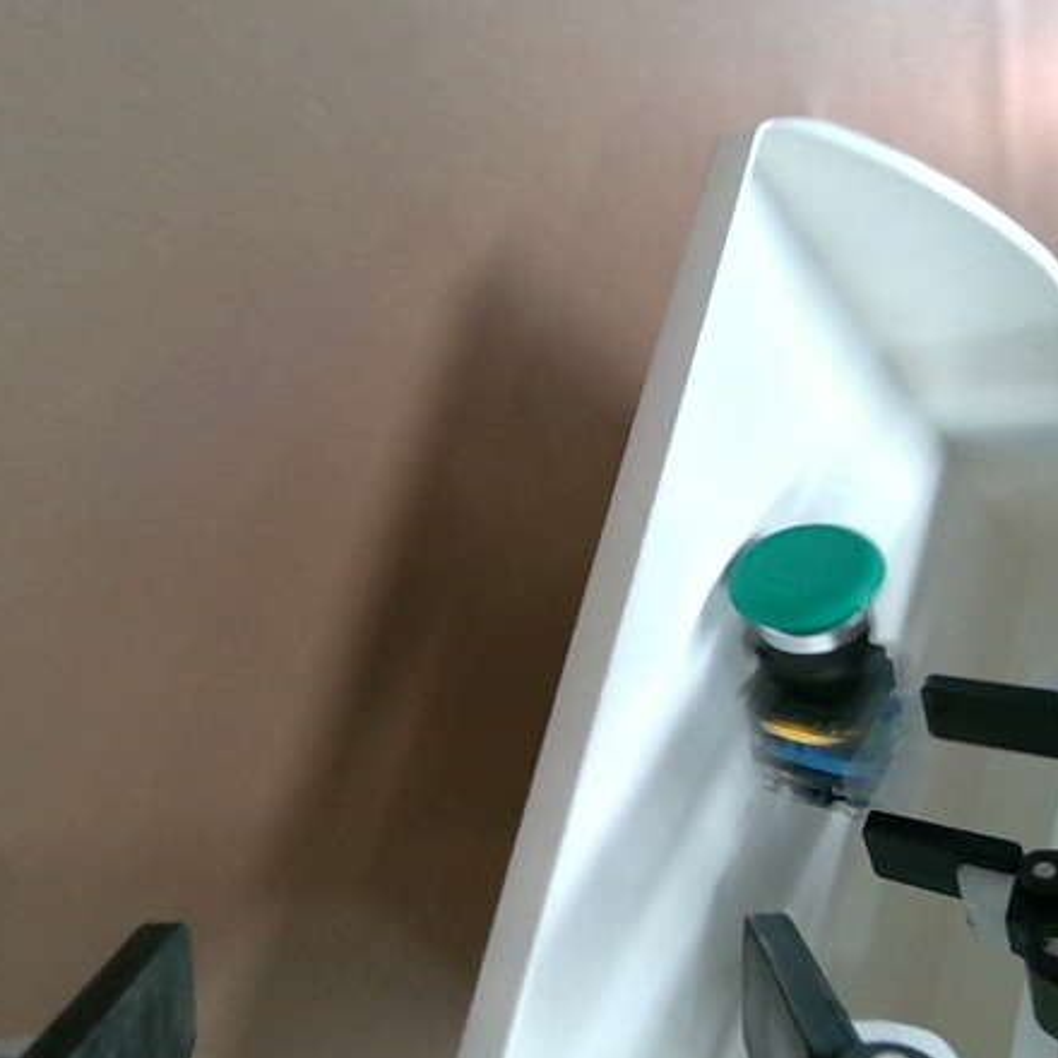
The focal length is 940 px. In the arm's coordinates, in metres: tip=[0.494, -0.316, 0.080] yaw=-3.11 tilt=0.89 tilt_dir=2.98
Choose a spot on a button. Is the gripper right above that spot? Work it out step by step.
Button: at (809, 578)
Spot straight below the gripper: (199, 800)
Error right in the image ~ 0.120 m
Error up in the image ~ 0.043 m
Image right, in the arm's axes = (cos(yaw), sin(yaw)) = (cos(-3.11), sin(-3.11)) = (-1.000, -0.032)
Image up, in the arm's axes = (-sin(yaw), cos(yaw)) = (0.032, -1.000)
Move = error right * image right + error up * image up = 0.120 * (-1.000, -0.032) + 0.043 * (0.032, -1.000) = (-0.119, -0.047) m
New position = tip + move = (0.494, -0.316) + (-0.119, -0.047) = (0.375, -0.363) m
Distance to move = sqrt((-0.119)**2 + (-0.047)**2) = 0.128 m
Lined up (within 0.02 m)? 0.128 >= 0.02, so no
